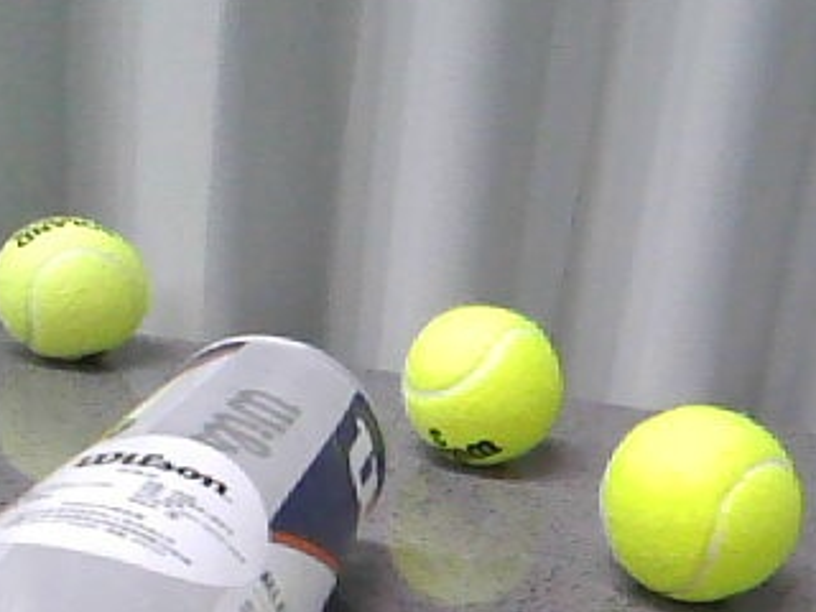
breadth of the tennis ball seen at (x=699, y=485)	0.064 m
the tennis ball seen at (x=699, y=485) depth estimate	0.401 m
